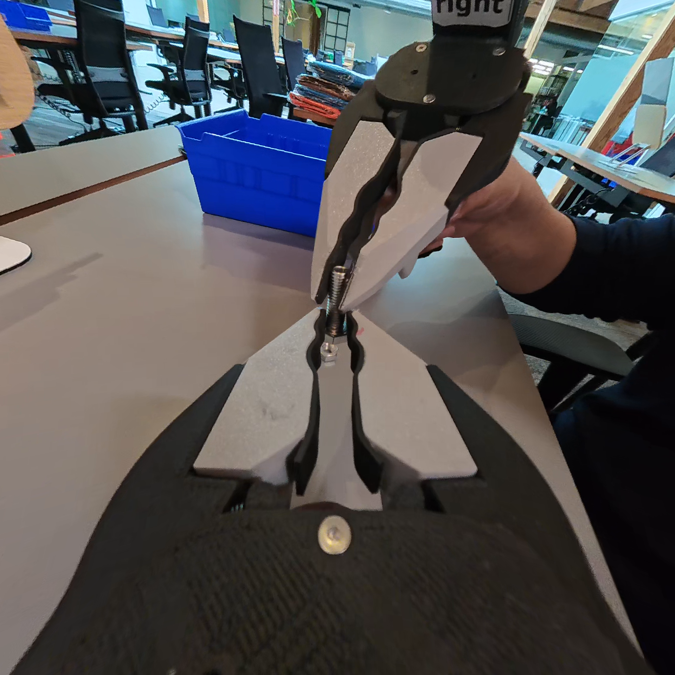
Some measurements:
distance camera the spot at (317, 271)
around 13.4 centimetres
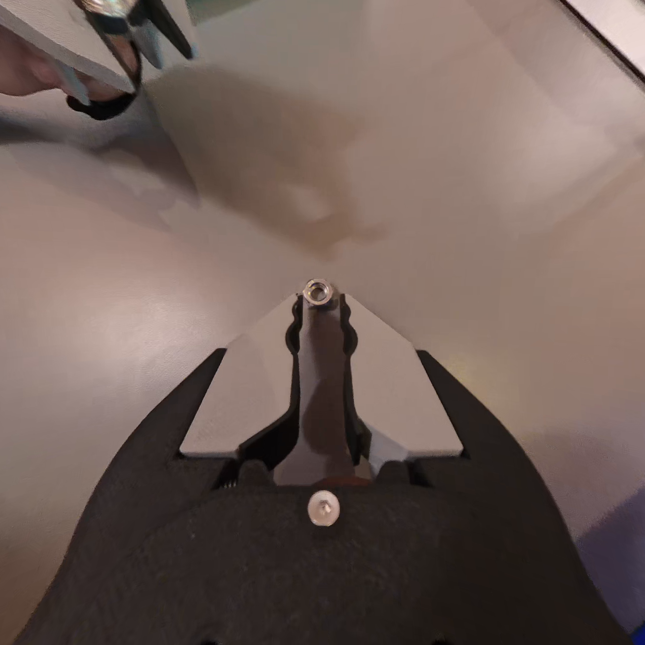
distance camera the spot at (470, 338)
around 15.6 centimetres
